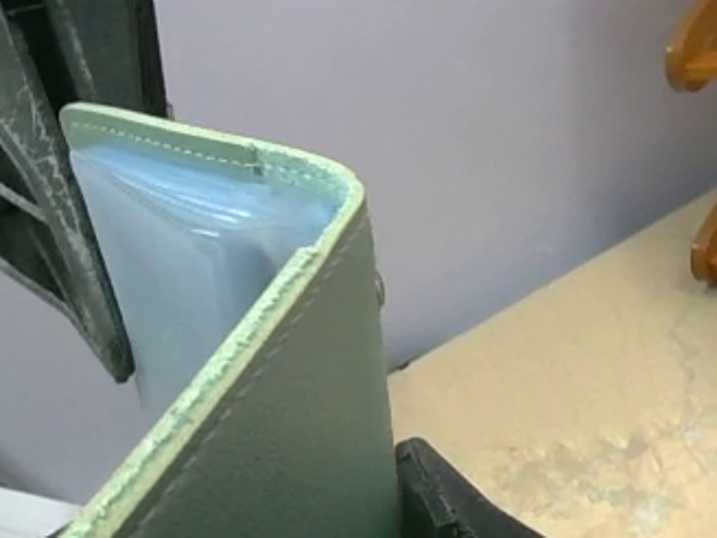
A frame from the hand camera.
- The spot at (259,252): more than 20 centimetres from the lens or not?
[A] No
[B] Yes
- [A]
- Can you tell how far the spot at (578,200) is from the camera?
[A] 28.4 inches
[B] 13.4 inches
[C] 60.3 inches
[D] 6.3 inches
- [A]
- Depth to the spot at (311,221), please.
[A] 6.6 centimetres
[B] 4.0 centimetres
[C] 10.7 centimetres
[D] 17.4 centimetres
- [C]
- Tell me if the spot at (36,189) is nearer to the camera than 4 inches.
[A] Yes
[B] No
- [B]
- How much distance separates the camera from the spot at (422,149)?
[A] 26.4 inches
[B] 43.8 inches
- [A]
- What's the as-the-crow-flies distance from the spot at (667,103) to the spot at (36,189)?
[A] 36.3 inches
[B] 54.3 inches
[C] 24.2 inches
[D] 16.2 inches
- [C]
